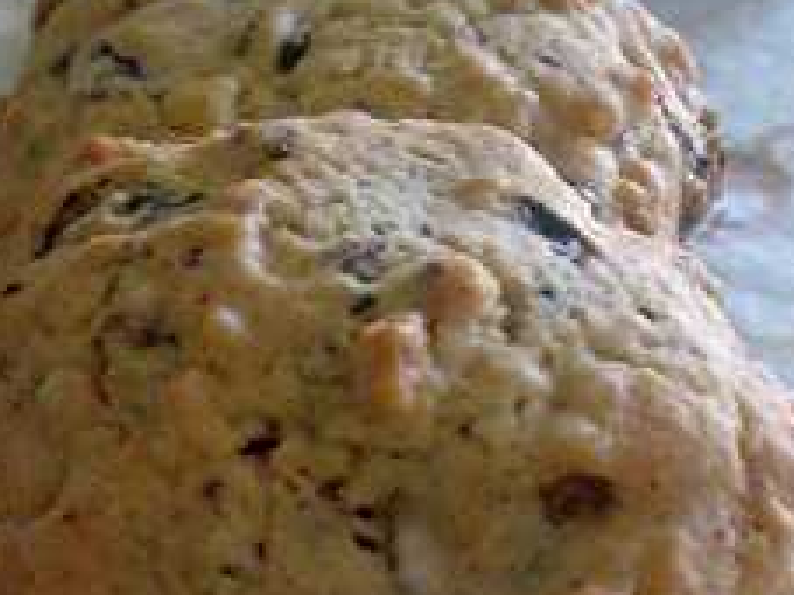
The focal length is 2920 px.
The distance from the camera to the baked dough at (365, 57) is 0.31 metres.
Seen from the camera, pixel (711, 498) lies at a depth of 0.25 metres.
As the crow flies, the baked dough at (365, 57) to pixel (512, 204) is 0.04 metres.
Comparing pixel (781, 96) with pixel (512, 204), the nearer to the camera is pixel (512, 204).
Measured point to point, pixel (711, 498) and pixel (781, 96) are 0.15 metres apart.
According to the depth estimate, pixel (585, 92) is 0.31 metres from the camera.
